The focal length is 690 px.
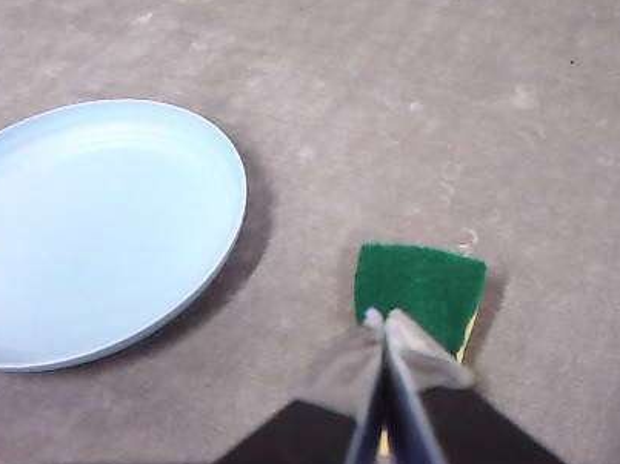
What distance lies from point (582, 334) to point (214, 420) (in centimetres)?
19.0

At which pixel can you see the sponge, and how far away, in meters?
(419, 283), 0.341 meters

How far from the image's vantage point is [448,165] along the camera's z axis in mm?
436

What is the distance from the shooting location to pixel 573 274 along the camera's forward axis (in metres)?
0.373

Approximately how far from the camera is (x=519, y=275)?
0.377 m

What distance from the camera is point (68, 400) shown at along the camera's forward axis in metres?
0.371

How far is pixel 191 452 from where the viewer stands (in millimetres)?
344

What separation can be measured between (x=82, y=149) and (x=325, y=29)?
20.4 centimetres

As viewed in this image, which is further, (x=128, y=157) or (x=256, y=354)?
(x=128, y=157)

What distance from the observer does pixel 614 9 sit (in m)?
0.515

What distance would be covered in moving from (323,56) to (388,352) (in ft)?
1.434

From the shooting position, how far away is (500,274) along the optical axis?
379mm

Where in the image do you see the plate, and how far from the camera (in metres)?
(71, 228), 0.437 metres

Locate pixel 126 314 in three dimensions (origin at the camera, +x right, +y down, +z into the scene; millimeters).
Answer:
(-98, 44, 391)

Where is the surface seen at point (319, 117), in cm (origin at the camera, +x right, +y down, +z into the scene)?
(0.6, -8.0, 48.0)

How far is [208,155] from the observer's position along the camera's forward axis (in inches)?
17.59

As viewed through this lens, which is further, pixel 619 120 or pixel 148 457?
pixel 619 120
